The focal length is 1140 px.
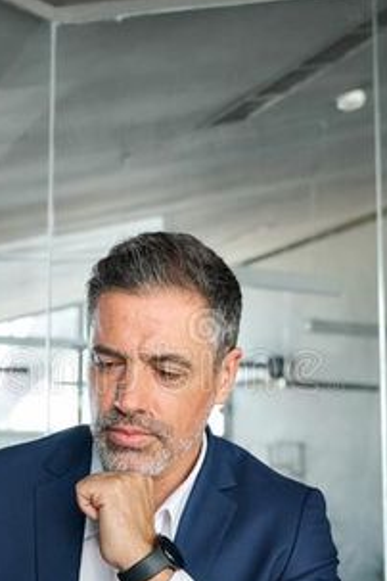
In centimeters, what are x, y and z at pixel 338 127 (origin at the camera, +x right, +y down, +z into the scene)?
(56, -63, 452)

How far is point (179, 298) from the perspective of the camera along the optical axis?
1952 millimetres

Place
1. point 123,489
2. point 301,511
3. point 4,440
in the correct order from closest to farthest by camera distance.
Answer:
point 123,489
point 301,511
point 4,440

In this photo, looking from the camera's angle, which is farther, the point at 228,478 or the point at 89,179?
the point at 89,179

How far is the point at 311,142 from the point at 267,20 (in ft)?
1.87

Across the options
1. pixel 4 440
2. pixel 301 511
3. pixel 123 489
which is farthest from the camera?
pixel 4 440

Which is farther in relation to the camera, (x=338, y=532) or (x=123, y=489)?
(x=338, y=532)

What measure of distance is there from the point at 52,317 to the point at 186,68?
1169mm

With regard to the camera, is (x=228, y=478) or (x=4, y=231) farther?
(x=4, y=231)

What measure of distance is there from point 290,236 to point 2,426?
131 centimetres

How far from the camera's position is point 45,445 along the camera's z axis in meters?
1.99

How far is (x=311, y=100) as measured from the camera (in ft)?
15.0

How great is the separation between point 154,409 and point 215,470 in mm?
154

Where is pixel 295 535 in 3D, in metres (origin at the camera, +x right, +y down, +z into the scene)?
(0.17, 0.40, 1.84)

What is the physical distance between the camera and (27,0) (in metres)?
4.55

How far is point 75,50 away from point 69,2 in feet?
0.64

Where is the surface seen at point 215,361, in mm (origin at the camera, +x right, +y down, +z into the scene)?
(39, 127, 2029)

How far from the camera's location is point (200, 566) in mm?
1798

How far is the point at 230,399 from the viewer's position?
14.2ft

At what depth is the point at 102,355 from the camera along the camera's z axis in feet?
6.44

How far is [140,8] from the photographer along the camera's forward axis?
4658 millimetres

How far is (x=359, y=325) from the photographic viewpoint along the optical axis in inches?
173

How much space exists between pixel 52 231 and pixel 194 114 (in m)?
0.76
